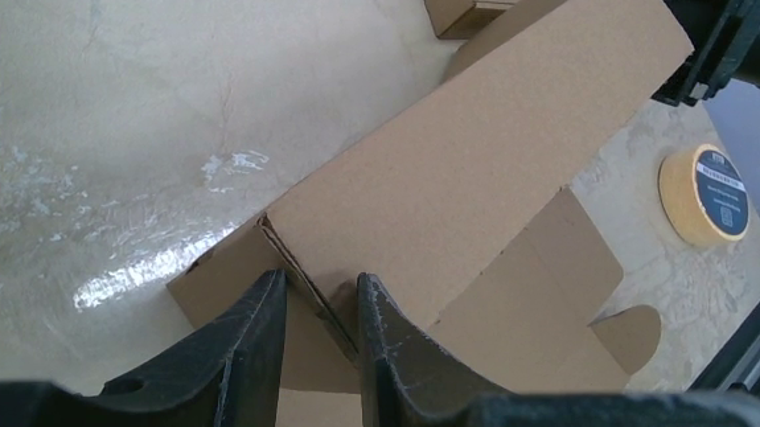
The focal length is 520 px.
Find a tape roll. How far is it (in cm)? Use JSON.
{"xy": [702, 189], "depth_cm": 52.9}
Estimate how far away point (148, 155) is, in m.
0.311
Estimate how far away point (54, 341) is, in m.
0.263
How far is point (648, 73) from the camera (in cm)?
25.0
